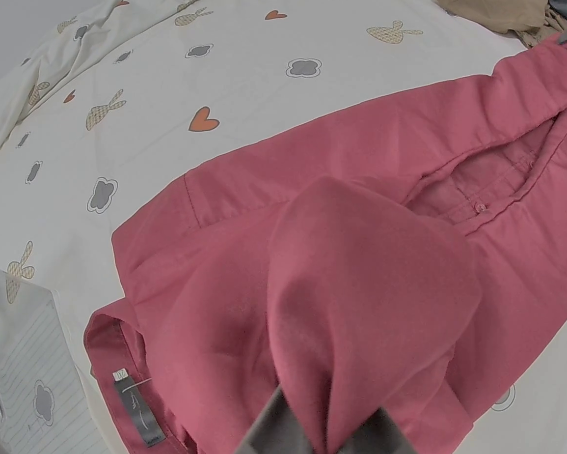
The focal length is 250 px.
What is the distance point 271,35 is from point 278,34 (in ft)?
0.035

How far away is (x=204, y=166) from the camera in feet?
0.665

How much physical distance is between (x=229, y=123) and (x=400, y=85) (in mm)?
199

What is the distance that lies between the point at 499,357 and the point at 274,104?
12.07 inches

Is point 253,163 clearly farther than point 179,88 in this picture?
No

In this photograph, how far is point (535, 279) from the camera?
0.427 feet

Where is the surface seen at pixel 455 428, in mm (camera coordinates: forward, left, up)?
(104, -98, -122)

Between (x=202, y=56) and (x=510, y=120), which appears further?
(x=202, y=56)

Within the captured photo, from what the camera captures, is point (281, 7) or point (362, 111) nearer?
point (362, 111)

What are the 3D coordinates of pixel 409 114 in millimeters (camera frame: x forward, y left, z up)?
(194, -108, 100)

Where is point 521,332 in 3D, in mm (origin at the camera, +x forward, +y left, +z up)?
(117, -157, -73)

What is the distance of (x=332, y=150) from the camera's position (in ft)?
0.639

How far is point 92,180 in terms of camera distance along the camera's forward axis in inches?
10.98

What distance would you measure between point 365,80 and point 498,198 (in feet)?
0.640

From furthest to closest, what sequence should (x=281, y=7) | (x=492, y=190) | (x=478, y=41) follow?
(x=281, y=7), (x=478, y=41), (x=492, y=190)

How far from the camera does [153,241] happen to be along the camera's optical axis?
178 millimetres

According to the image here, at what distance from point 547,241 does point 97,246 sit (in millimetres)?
415

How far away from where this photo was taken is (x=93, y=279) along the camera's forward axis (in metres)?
0.222

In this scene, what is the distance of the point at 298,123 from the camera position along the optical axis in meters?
0.249

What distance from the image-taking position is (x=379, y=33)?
11.84 inches

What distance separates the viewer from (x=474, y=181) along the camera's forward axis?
182 millimetres

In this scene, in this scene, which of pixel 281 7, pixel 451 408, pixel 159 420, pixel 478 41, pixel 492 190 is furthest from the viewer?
pixel 281 7
